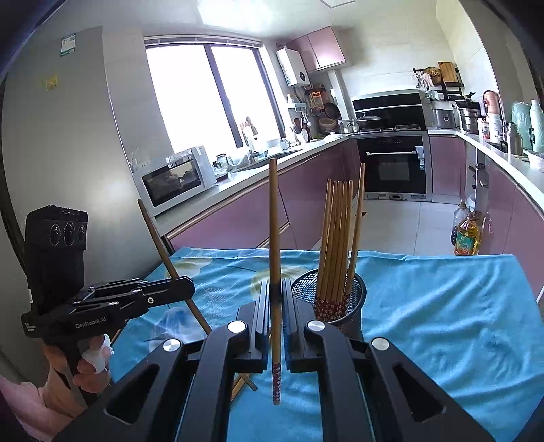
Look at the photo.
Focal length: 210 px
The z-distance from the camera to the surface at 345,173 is 204.2 cm.
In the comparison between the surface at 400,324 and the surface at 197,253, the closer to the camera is the surface at 400,324.
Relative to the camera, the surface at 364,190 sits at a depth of 225.7 cm.
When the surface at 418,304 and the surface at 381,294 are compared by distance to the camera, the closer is the surface at 418,304.
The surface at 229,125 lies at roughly 170.8 cm from the camera.
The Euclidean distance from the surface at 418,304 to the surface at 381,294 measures 6.4 cm.
